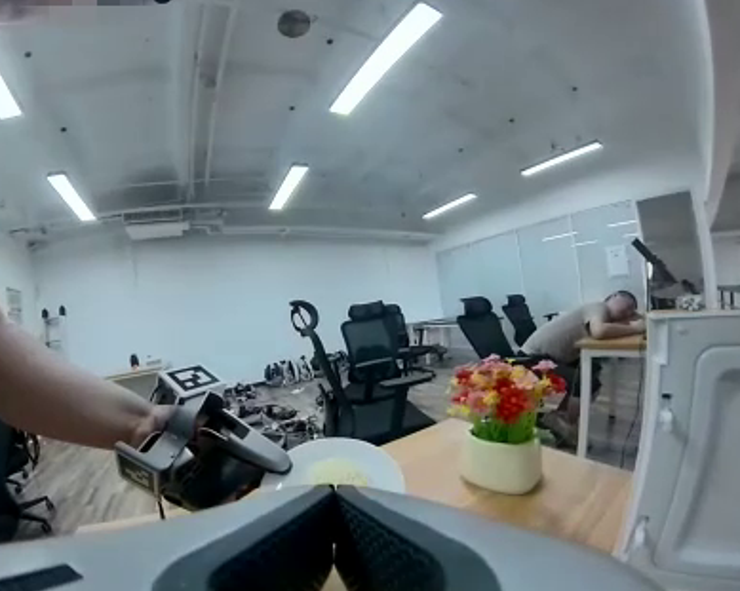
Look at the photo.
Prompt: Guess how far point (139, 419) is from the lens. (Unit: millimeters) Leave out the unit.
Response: 241

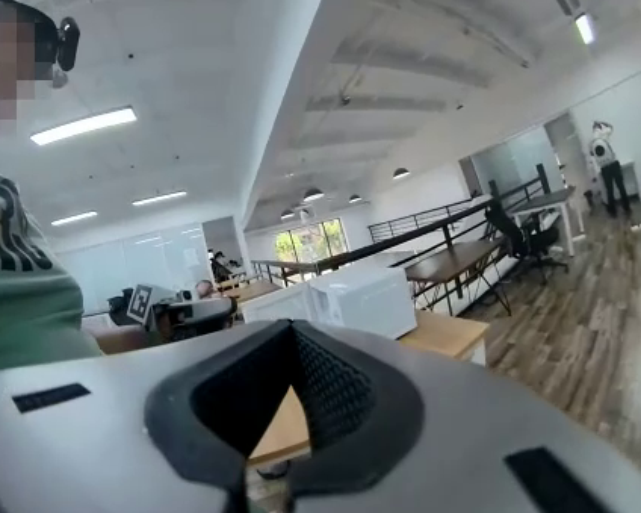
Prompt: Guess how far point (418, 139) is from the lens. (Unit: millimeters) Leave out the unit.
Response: 6282

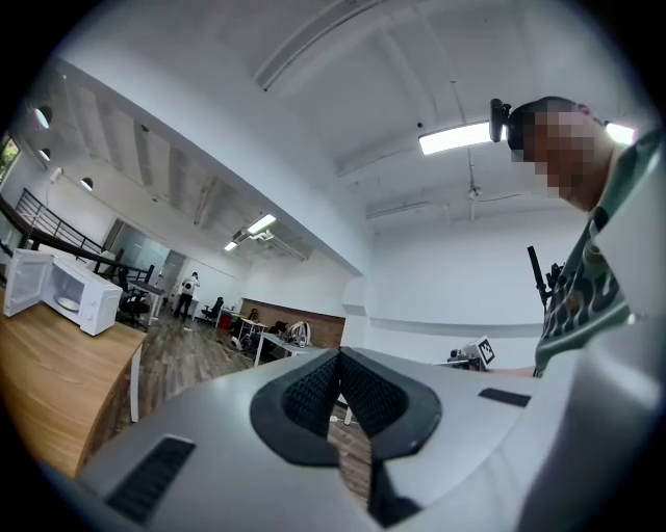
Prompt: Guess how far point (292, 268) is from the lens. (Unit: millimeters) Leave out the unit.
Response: 4489

